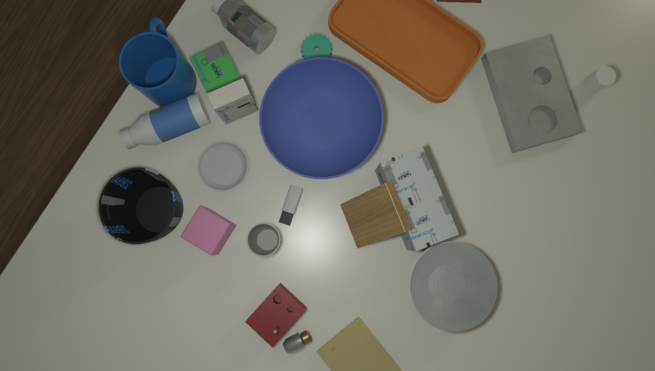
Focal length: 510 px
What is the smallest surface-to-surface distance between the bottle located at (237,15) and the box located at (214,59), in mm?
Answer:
18 millimetres
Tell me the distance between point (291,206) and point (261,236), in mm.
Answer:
62 millimetres
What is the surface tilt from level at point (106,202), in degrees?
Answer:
86°
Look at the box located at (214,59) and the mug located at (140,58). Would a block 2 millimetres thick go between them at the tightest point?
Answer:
Yes
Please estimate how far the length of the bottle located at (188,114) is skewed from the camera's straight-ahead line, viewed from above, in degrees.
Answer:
68°
